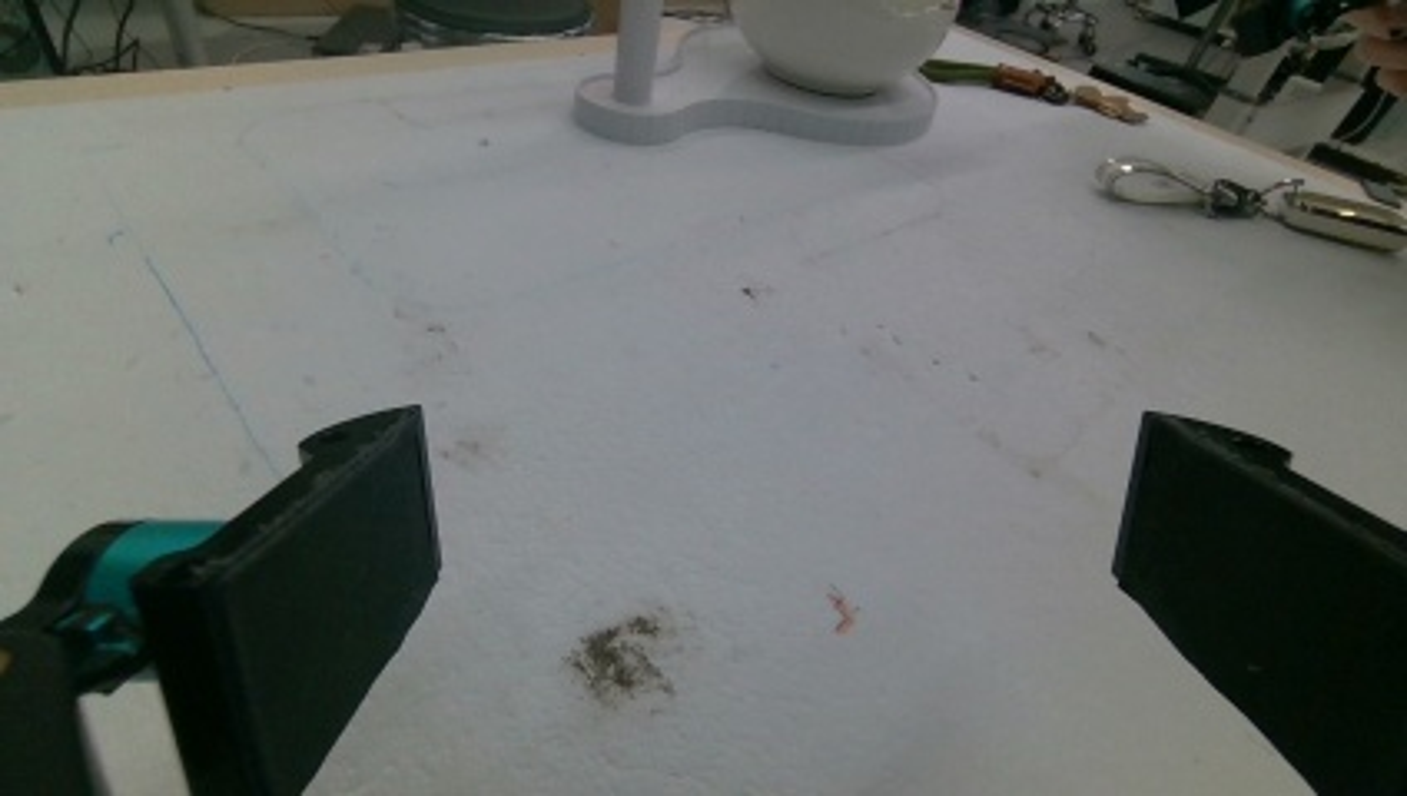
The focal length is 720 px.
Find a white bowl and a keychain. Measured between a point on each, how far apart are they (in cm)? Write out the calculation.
White bowl: pixel (837, 44), depth ≈ 38.8 cm
Keychain: pixel (1139, 180), depth ≈ 44.4 cm
Difference in the image plane ≈ 20.6 cm
Depth difference = 44.4 − 38.8 = 5.6 cm
Straight-line distance = √(difference in the image plane² + depth difference²) = √(20.6² + 5.6²) = 21.3 cm
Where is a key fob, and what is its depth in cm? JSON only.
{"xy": [1365, 223], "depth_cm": 42.1}
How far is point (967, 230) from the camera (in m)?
0.353
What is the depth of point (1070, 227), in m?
0.376
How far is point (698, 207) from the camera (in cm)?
32.4
